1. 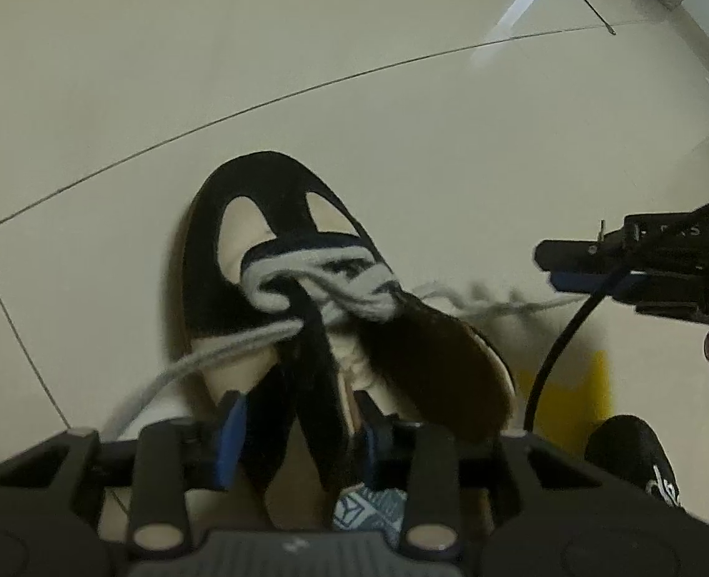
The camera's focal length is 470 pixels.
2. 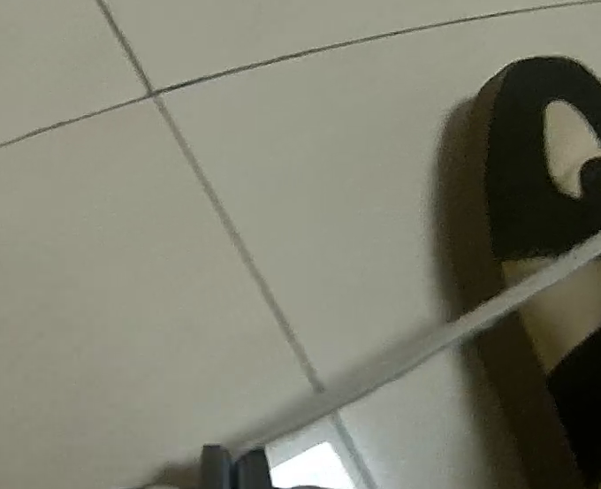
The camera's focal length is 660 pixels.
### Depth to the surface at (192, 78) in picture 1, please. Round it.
I'd estimate 27cm.

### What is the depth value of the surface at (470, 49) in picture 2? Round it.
Somewhere near 28cm.

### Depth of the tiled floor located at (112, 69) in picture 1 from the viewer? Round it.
The camera is 25cm from the tiled floor located at (112, 69) in picture 1.

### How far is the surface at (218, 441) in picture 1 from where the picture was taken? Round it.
10cm or so.

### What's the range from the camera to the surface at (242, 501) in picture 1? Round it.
Estimated at 19cm.

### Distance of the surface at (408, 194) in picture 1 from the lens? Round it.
The depth is 30cm.

